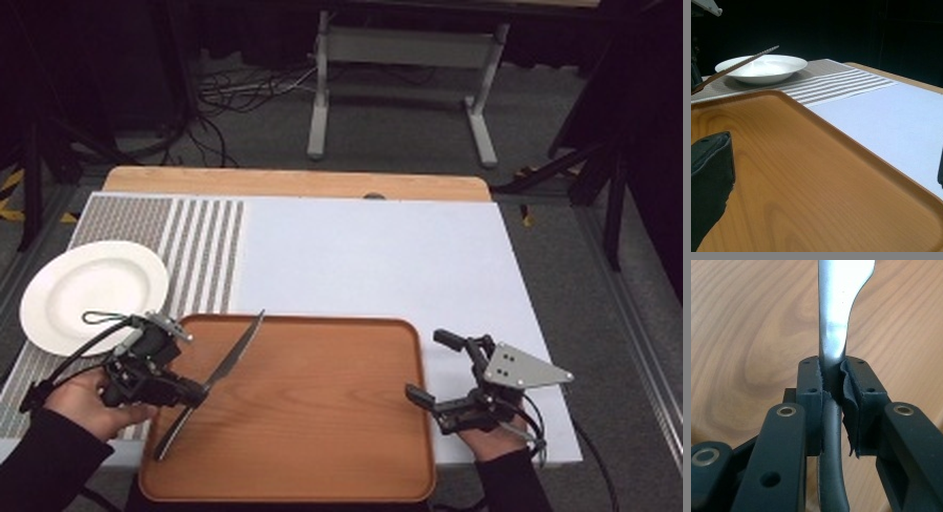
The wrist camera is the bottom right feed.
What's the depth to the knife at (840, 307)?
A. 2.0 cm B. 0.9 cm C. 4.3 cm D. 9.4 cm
D. 9.4 cm
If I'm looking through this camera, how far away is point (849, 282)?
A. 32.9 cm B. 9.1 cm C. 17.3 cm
B. 9.1 cm
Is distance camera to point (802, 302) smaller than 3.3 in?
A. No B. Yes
A. No
